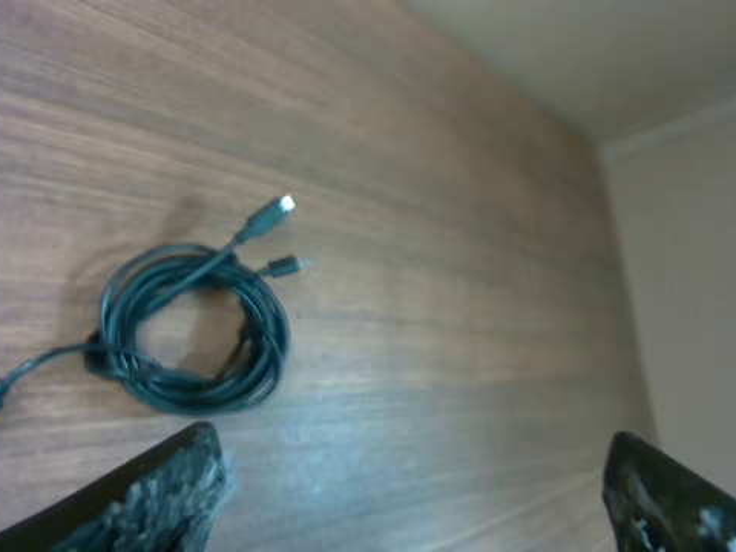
Input: By how much, and which way, is the coil located at <192, 331> off to the side of the gripper?
Output: left by 5.0 inches
Input: Along the approach axis only, how far from the fingertips to the coil located at <192, 331>?
Output: 6.4 inches
